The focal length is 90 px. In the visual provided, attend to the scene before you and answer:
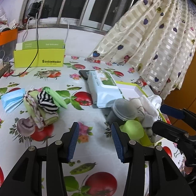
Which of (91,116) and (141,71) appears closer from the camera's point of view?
(91,116)

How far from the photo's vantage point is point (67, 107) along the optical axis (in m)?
0.25

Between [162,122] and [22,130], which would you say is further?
[22,130]

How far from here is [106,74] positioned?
0.32 m

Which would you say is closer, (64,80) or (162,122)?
(162,122)

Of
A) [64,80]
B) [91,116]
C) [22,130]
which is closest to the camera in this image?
[22,130]

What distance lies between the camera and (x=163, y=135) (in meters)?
0.09

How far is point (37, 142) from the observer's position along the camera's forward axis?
0.15 metres

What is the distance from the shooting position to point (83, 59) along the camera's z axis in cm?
58.0

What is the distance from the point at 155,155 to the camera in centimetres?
5.6

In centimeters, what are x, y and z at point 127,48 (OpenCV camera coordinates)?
(20.0, -33.7, 54.3)

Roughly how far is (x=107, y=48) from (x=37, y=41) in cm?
42.3

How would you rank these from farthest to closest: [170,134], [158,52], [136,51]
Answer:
[158,52] > [136,51] > [170,134]

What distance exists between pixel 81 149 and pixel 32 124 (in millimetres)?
130

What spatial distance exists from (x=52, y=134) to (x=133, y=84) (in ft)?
1.34

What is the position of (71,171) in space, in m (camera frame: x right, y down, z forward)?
(-0.049, 0.140, 0.132)

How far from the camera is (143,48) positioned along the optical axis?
0.59 metres

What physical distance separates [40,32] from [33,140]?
23.75 inches

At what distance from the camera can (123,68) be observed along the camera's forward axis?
620mm

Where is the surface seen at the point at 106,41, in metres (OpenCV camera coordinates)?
(0.059, -0.366, 0.522)

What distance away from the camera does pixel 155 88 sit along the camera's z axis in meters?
0.83

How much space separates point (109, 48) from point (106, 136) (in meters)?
0.54

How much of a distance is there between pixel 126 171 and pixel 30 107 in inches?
10.57
